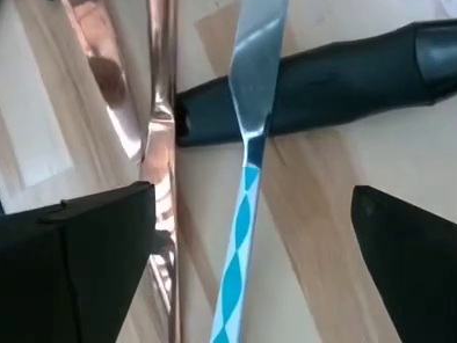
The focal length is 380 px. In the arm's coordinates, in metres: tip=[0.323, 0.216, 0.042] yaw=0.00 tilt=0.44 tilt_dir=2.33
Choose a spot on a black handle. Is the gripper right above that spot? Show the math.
Black handle: pixel (394, 63)
Spot straight below the gripper: (287, 173)
Offset right in the picture ≈ 0.039 m
Offset up in the picture ≈ 0.043 m
Picture right, in the arm's axes = (cos(yaw), sin(yaw)) = (cos(0.00), sin(0.00)) = (1.000, 0.000)
Picture up, in the arm's axes = (-sin(yaw), cos(yaw)) = (0.000, 1.000)
Move = offset right × picture right + offset up × picture up = 0.039 × (1.000, 0.000) + 0.043 × (0.000, 1.000) = (0.039, 0.043) m
Goal = tip + move = (0.323, 0.216) + (0.039, 0.043) = (0.362, 0.259) m
Distance to move = √(0.039² + 0.043²) = 0.058 m
Lined up (within 0.02 m)? 0.058 ≥ 0.02, so no
